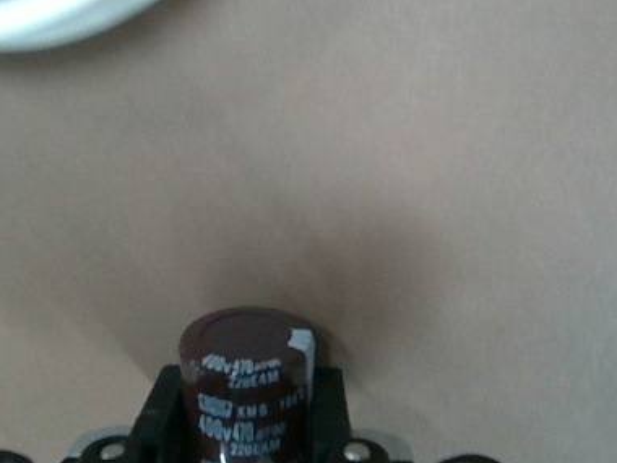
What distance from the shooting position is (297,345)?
0.14m

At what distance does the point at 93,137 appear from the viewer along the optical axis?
0.521 ft

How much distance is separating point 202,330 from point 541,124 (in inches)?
3.51

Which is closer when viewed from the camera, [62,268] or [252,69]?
[252,69]

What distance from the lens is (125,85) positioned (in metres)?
0.15

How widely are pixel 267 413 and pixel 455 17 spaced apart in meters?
0.10

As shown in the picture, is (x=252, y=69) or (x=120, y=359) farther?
(x=120, y=359)

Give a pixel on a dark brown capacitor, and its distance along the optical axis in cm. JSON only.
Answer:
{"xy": [247, 418], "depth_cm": 13.1}

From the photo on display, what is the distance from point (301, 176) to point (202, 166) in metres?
0.03

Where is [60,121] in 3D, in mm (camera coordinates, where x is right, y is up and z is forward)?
(-64, 29, 159)

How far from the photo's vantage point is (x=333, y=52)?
144mm

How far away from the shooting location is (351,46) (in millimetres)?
143

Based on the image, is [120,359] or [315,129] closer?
[315,129]

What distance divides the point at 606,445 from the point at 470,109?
3.42 inches

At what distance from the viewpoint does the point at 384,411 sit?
163 millimetres

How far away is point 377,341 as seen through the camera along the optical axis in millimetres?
159

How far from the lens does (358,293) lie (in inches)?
6.16

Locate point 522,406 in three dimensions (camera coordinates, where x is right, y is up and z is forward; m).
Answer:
(0.051, -0.042, 0.156)
